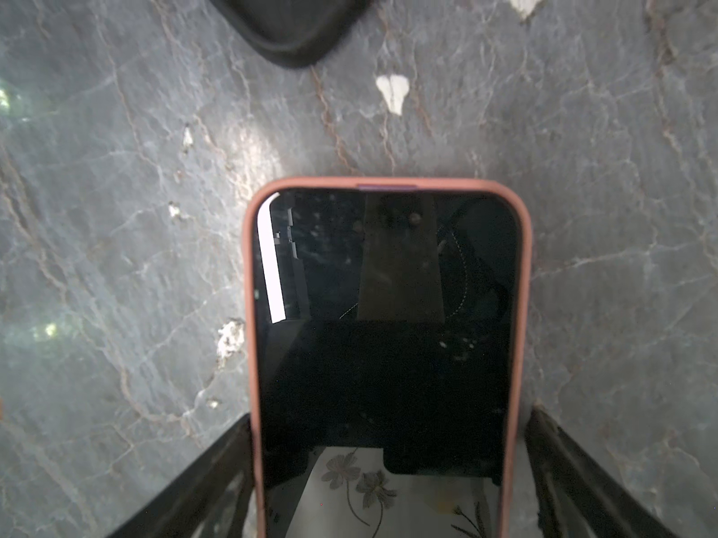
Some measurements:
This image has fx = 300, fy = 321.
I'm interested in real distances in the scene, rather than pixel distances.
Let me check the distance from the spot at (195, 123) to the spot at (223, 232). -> 2.9cm
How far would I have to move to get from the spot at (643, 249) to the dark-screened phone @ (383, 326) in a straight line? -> 7.9cm
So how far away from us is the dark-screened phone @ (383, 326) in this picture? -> 8.5cm
